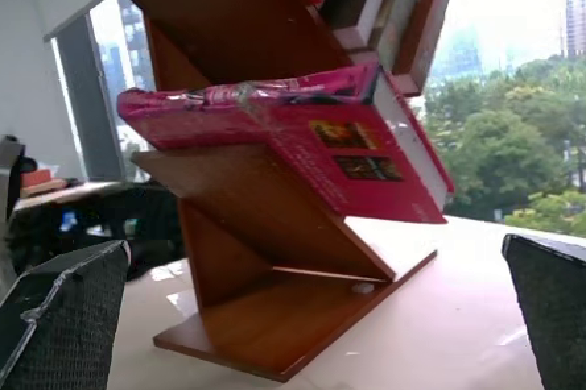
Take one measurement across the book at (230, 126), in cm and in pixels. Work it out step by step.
True span ≈ 23.8 cm
Opposite edges: (122, 117), (430, 145)
Apparent span = sqrt((430 - 122)^2 + (145 - 117)^2) = 309 px
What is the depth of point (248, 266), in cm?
59.9
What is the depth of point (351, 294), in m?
0.517
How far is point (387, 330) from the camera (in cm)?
45.0
